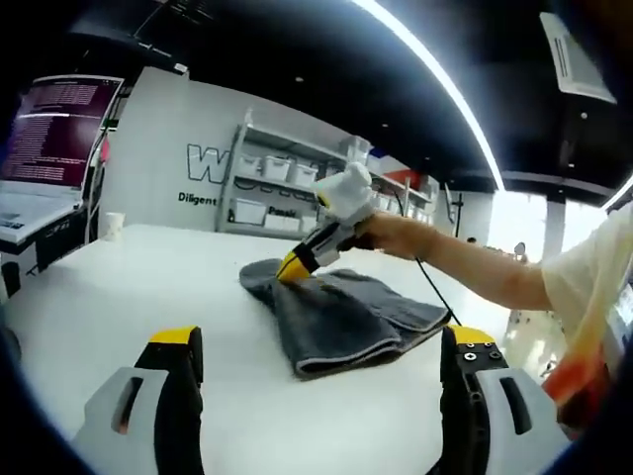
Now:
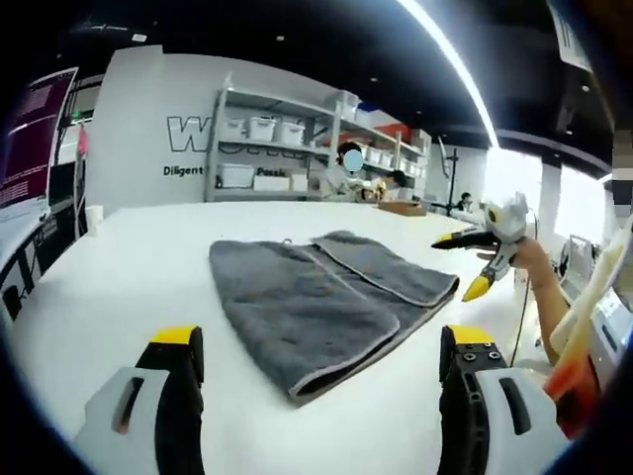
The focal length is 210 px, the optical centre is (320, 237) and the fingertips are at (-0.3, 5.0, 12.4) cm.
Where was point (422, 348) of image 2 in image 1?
[415, 363]
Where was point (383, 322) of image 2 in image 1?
[386, 328]
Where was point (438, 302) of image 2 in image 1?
[431, 328]
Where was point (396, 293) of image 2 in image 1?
[391, 320]
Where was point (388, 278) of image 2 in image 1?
[384, 308]
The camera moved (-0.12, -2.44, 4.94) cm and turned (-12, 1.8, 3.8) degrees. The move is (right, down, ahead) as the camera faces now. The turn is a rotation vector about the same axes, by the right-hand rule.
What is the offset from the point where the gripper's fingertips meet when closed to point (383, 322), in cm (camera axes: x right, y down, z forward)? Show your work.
Same point in image 1: (386, 328)
Lens distortion: too large to triangulate
Depth by eye ≈ 23.0 cm
Right of the camera ≈ 7.6 cm
Down from the camera ≈ 10.2 cm
Offset = (right, down, depth) − fingertips = (7.6, 10.2, 23.0) − (-0.3, 5.0, 12.4) = (7.9, 5.2, 10.6) cm
Would the fingertips close on that exact spot? no
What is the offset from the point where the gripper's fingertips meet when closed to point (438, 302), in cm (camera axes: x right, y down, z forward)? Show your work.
Same point in image 1: (431, 328)
Lens distortion: too large to triangulate
Depth by eye ≈ 28.9 cm
Right of the camera ≈ 19.1 cm
Down from the camera ≈ 10.6 cm
Offset = (right, down, depth) − fingertips = (19.1, 10.6, 28.9) − (-0.3, 5.0, 12.4) = (19.4, 5.6, 16.5) cm
Would the fingertips close on that exact spot? no
